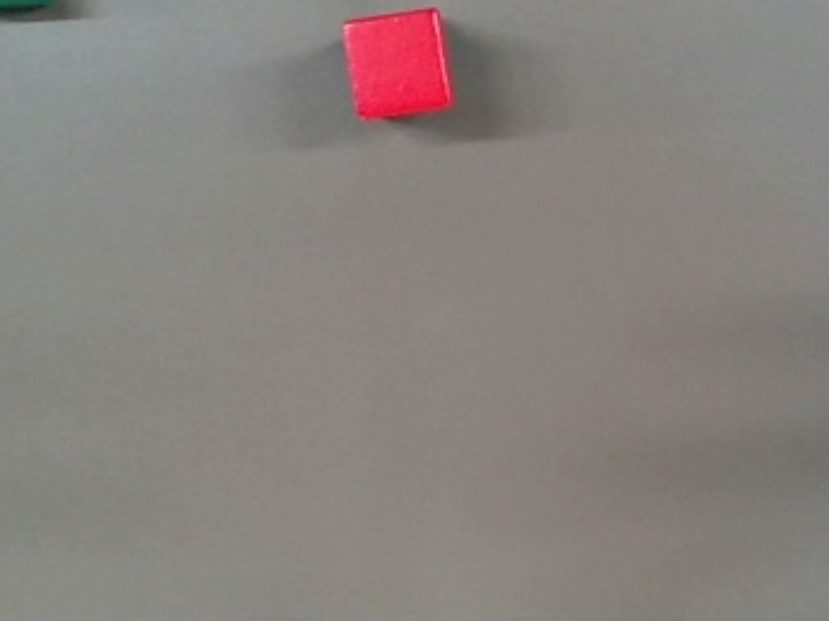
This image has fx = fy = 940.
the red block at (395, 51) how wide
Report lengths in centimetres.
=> Approximately 5.1 cm.
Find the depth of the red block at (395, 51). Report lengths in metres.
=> Roughly 0.476 m.
